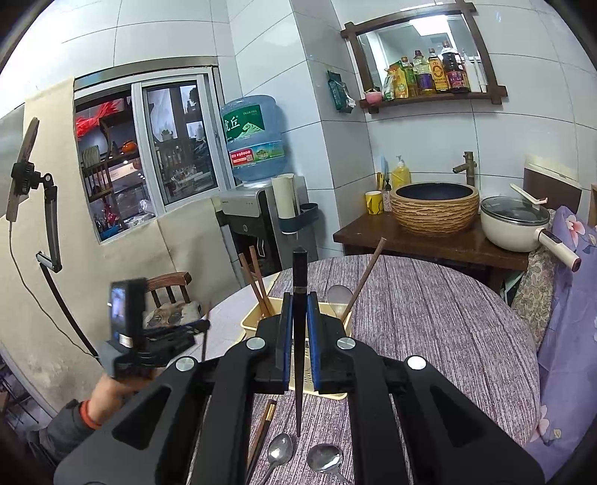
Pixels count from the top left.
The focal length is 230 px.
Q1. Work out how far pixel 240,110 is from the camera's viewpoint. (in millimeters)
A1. approx. 808 mm

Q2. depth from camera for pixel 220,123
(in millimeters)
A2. approx. 1045 mm

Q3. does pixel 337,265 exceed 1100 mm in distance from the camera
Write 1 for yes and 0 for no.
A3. 0

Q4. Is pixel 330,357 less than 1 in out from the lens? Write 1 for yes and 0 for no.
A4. 0

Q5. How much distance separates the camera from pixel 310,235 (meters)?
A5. approx. 1.110 m

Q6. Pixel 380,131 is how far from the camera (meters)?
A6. approx. 1.053 m

